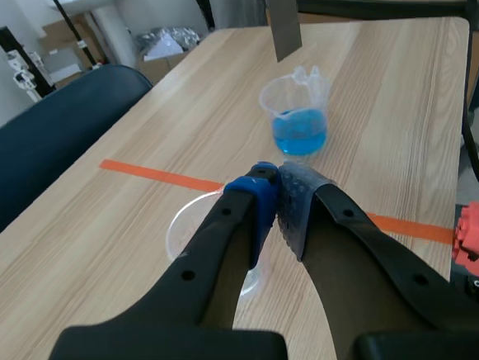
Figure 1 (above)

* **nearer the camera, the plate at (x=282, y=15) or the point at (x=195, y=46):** plate at (x=282, y=15)
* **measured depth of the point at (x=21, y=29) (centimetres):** 218.1
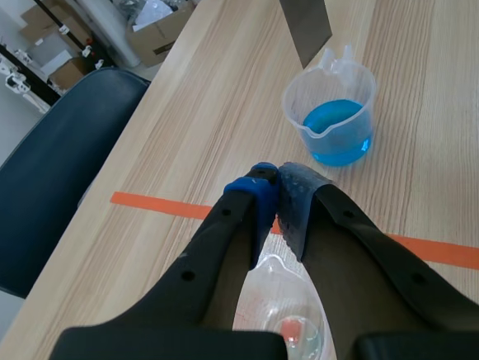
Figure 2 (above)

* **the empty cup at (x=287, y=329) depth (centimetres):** 30.3
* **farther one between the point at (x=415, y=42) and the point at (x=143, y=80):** point at (x=143, y=80)
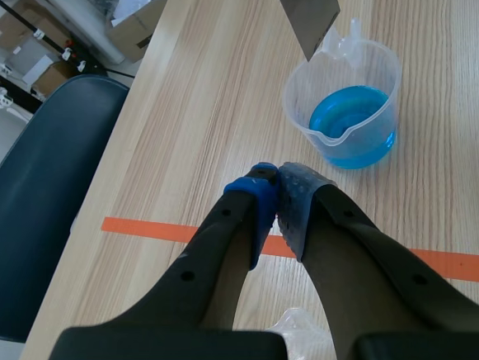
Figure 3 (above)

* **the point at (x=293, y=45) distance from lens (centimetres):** 43.0
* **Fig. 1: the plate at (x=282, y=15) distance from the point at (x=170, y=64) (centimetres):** 213.3
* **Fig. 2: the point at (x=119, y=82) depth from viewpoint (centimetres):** 62.5
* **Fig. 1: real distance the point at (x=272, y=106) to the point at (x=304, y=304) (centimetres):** 27.7
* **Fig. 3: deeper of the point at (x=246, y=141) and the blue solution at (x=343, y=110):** point at (x=246, y=141)
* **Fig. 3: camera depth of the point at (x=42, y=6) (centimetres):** 206.4
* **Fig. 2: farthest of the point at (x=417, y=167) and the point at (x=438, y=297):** point at (x=417, y=167)
